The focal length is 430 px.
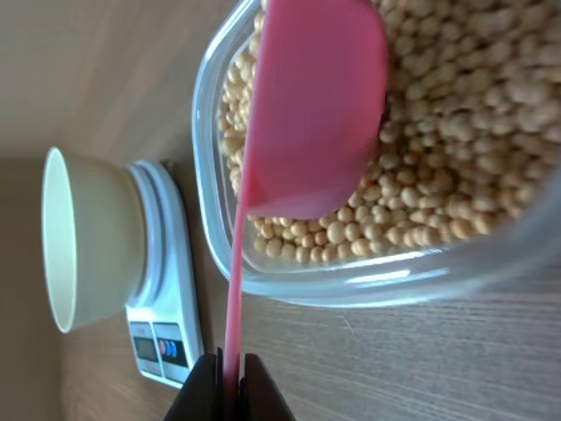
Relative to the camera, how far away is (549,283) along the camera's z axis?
0.16 metres

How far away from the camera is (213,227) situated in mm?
198

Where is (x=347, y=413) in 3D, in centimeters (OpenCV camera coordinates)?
(3.5, 10.8, 23.3)

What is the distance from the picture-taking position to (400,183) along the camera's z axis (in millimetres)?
147

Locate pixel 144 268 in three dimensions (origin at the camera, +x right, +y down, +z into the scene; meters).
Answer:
(-0.118, 0.050, 0.362)

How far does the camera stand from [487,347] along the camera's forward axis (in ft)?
0.57

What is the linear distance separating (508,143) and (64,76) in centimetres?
77.8

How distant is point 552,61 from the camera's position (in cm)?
11.9

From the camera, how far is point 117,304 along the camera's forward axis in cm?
36.0

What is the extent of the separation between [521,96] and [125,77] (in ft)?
1.61

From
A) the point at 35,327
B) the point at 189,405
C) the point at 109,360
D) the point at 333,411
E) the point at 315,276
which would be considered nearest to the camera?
the point at 189,405

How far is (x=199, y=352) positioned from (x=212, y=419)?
307 millimetres

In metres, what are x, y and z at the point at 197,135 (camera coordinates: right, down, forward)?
(-0.040, -0.036, 0.204)

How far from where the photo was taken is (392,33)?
0.503ft

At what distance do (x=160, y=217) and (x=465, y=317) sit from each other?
261 millimetres

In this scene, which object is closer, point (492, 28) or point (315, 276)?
point (492, 28)

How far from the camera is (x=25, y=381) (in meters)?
0.99

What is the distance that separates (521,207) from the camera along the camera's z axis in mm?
124

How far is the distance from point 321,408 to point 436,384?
0.268ft

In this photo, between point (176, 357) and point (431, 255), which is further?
point (176, 357)

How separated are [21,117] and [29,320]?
50.4cm

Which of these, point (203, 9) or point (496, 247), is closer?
point (496, 247)

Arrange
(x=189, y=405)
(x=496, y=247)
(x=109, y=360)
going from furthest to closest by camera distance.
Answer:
(x=109, y=360) > (x=496, y=247) > (x=189, y=405)
